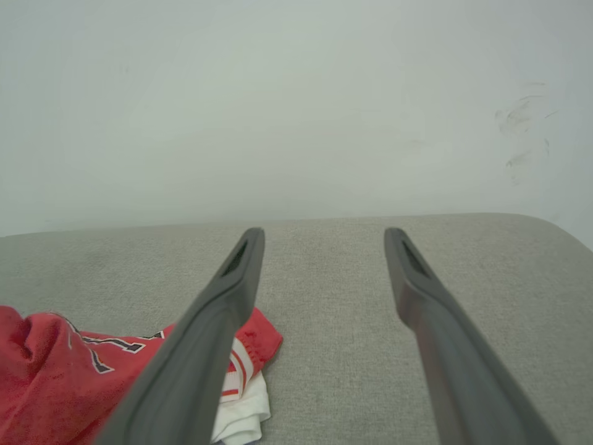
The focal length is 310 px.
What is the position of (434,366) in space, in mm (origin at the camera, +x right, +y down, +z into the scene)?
(32, 33, 67)

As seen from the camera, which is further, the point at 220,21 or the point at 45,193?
the point at 45,193

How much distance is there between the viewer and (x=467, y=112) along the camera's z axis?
0.532 meters

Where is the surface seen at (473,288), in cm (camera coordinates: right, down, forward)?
(19.5, 7.3, 31.7)

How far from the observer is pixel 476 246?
0.380 m

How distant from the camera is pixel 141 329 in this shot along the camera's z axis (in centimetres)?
32.9

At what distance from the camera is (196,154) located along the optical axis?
649mm

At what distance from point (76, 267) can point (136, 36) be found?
1.348ft

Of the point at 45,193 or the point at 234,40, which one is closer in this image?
the point at 234,40

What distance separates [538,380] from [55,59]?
34.27 inches

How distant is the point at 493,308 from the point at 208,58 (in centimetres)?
58.6

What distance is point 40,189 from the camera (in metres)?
0.756

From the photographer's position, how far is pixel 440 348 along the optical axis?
6.6 centimetres

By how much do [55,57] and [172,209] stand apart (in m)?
0.360

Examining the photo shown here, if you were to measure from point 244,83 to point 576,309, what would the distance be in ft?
1.927

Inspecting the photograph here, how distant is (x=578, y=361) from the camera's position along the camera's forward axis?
23.5 centimetres

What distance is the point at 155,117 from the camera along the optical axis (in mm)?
621

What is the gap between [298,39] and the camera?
1.684 ft

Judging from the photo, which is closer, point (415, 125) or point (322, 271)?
point (322, 271)

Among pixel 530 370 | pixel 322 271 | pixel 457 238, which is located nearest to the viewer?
pixel 530 370

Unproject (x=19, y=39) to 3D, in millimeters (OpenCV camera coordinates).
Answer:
(-527, -347, 579)

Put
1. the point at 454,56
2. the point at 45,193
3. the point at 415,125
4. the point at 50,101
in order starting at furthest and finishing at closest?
1. the point at 45,193
2. the point at 50,101
3. the point at 415,125
4. the point at 454,56

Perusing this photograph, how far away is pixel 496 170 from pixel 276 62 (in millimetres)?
479
